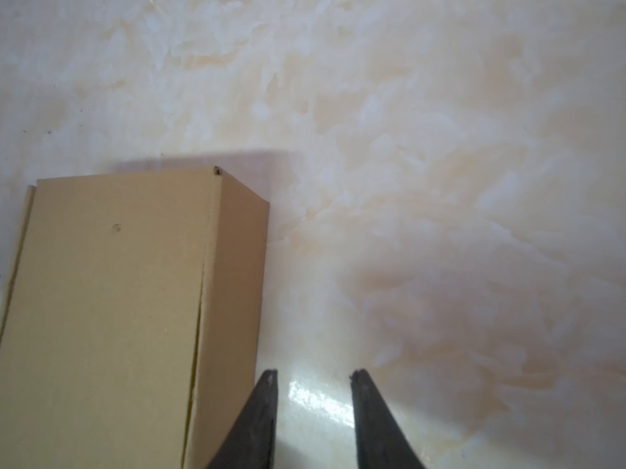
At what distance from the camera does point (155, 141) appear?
Approximately 21.6 centimeters.
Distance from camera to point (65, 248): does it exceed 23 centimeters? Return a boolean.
False
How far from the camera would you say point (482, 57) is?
Approximately 14.5 centimeters.
